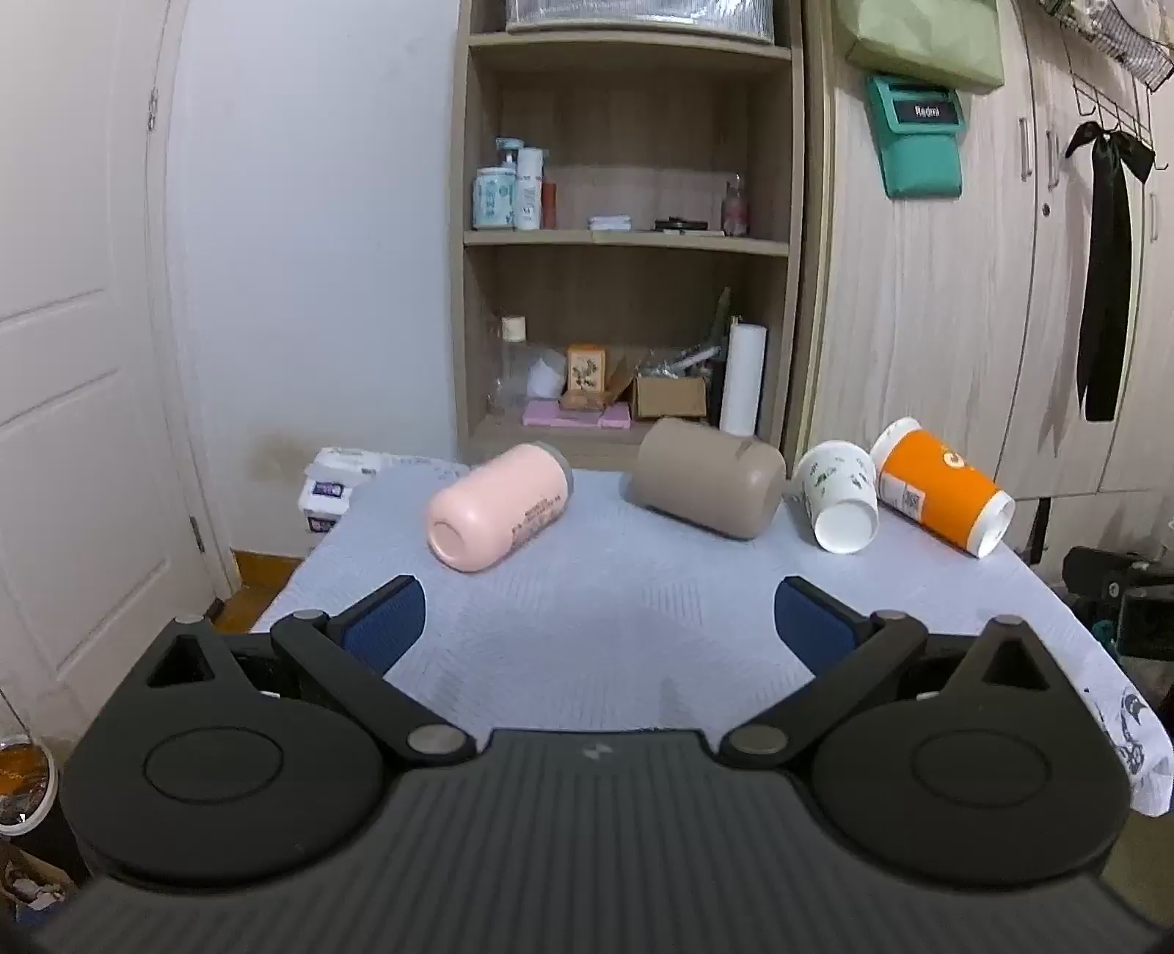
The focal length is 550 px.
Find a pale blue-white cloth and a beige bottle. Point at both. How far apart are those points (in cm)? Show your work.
Pale blue-white cloth: pixel (629, 617), depth ≈ 32.5 cm
Beige bottle: pixel (703, 475), depth ≈ 39.7 cm
Offset in the image plane ≈ 10.2 cm
Depth offset = 39.7 - 32.5 = 7.2 cm
Straight-line distance = sqrt(offset in the image plane^2 + depth offset^2) = sqrt(10.2^2 + 7.2^2) = 12.5 cm
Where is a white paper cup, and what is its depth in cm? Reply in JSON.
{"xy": [837, 472], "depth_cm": 40.1}
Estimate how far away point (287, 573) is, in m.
1.327
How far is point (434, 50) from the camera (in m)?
0.880
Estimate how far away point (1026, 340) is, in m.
0.653
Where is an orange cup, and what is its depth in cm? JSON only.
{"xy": [927, 481], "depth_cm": 40.8}
